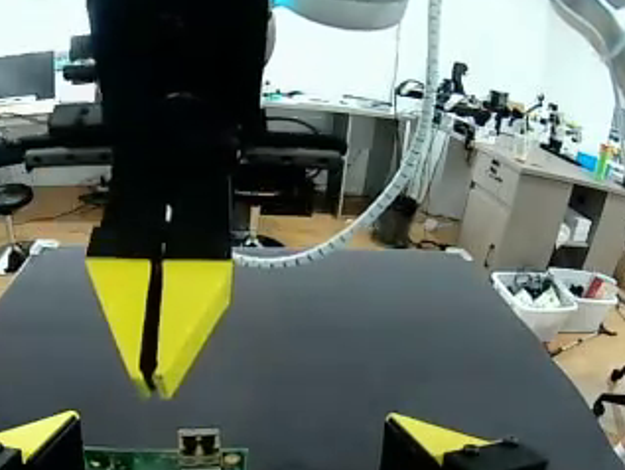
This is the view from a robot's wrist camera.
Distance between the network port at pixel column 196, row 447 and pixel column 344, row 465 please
Approximately 0.21 meters
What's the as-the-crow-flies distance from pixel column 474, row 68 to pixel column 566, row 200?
Approximately 1.50 meters
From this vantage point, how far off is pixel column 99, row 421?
Approximately 0.29 meters
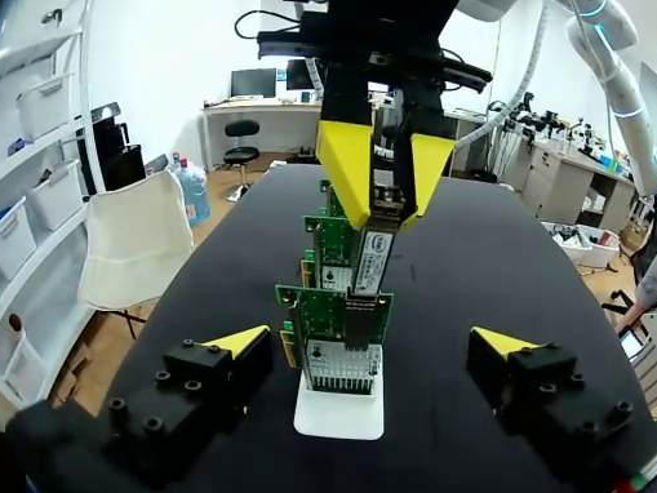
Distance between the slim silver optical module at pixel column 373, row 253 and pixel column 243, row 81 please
Approximately 3.33 meters
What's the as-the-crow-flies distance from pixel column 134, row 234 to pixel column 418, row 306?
Approximately 1.18 meters
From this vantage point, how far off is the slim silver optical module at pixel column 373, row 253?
Approximately 0.12 meters
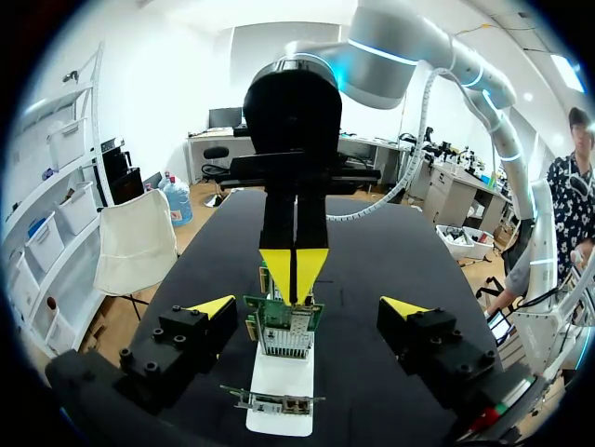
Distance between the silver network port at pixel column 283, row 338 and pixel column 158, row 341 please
Approximately 0.15 meters
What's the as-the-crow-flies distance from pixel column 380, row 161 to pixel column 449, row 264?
Approximately 2.52 meters
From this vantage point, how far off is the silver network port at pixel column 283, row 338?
Approximately 0.18 meters
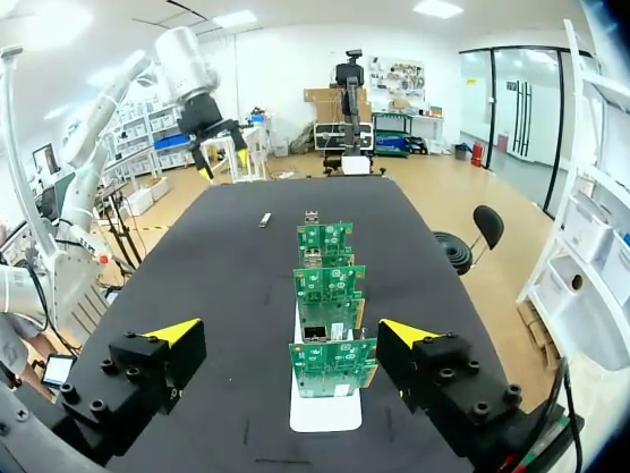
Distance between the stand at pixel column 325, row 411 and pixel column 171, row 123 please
Approximately 5.08 meters
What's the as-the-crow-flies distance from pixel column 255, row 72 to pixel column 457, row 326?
Approximately 4.48 meters
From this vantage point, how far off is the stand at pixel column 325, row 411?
Approximately 0.21 meters
